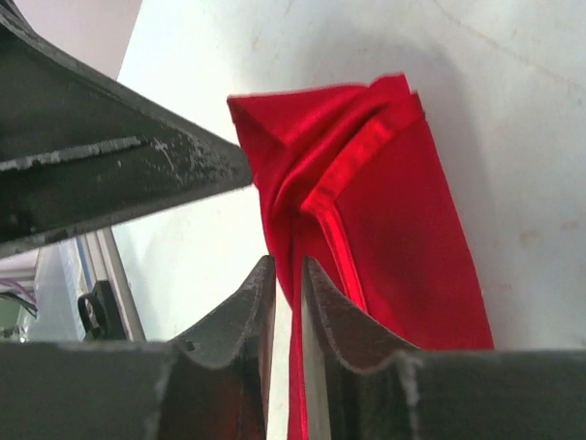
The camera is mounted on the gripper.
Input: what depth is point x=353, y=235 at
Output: 0.15 metres
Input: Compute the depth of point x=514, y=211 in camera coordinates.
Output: 0.13 metres
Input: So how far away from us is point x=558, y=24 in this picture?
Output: 0.12 metres
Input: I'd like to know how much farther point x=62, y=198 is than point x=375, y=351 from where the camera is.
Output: 0.06 metres
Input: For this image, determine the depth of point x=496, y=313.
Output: 0.13 metres
